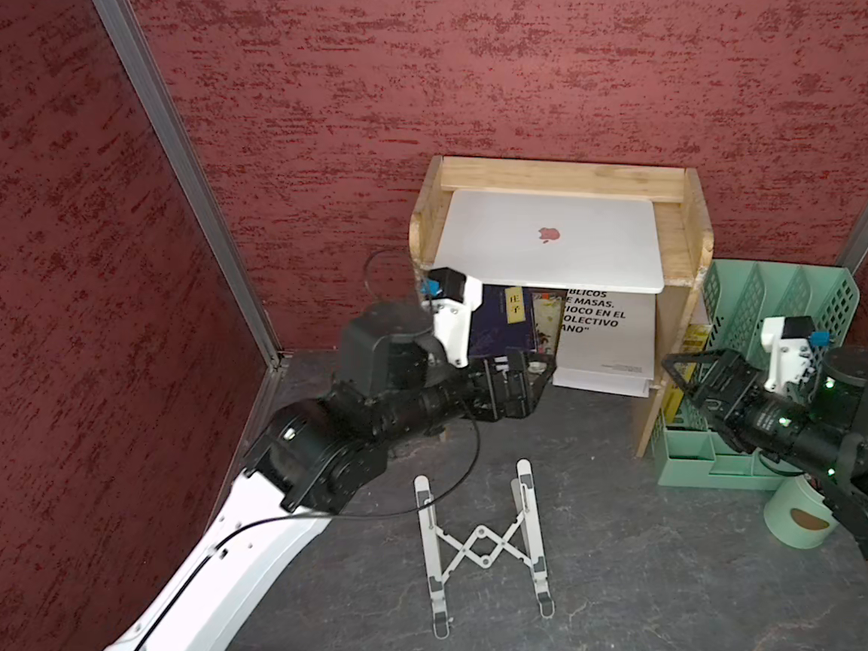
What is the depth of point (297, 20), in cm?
76.7
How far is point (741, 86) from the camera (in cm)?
83.3
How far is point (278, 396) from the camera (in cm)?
117.0
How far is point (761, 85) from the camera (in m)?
0.83
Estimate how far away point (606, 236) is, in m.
0.77
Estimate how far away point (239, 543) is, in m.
0.39
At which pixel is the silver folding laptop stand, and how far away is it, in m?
(483, 546), 0.880 m
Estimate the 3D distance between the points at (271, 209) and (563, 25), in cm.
58.8
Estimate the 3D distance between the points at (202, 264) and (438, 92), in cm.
52.9
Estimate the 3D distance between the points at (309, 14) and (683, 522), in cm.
98.3
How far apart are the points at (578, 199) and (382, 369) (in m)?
0.54
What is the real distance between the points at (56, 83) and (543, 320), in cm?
73.2
